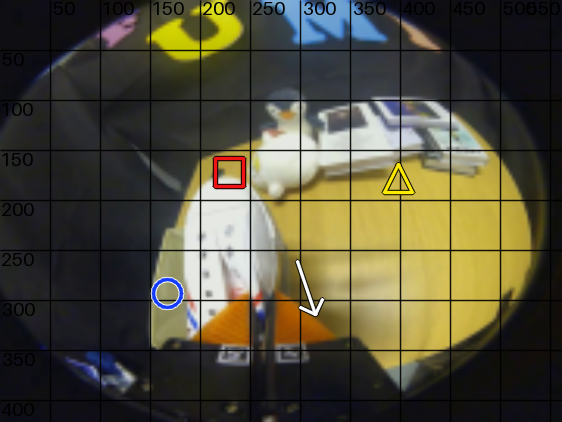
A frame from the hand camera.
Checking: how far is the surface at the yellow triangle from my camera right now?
~397 millimetres
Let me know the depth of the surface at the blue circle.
~271 millimetres
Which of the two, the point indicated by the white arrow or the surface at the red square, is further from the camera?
The surface at the red square
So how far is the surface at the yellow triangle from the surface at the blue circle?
~567 millimetres
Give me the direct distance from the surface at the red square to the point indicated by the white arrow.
~564 millimetres
